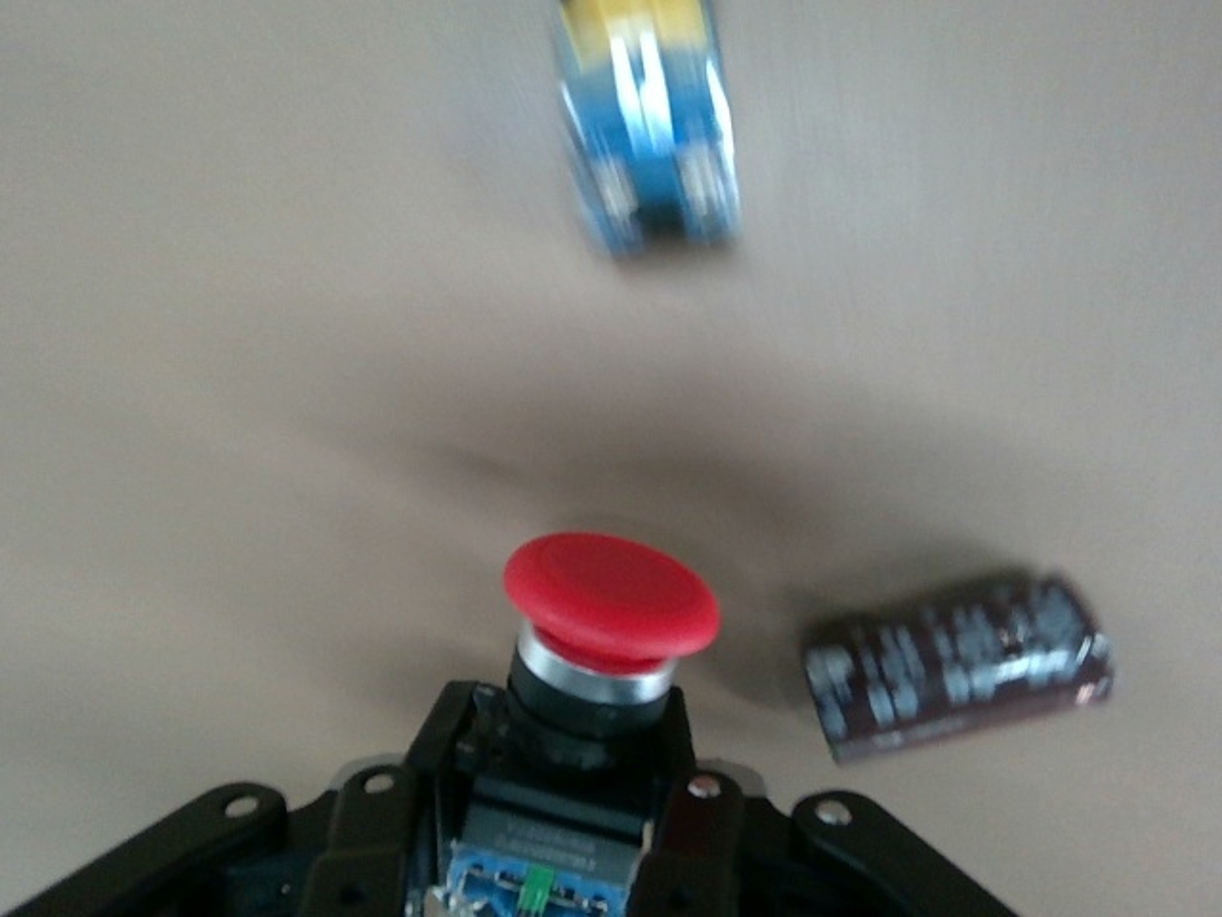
the dark cylinder max extent (meters): 0.061
true width of the dark cylinder (meters): 0.032
3D distance between the brown table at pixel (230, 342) and the red button at pixel (611, 598) (meters): 0.128
the dark cylinder range from camera (meters): 0.158
the red button camera range (meters): 0.123
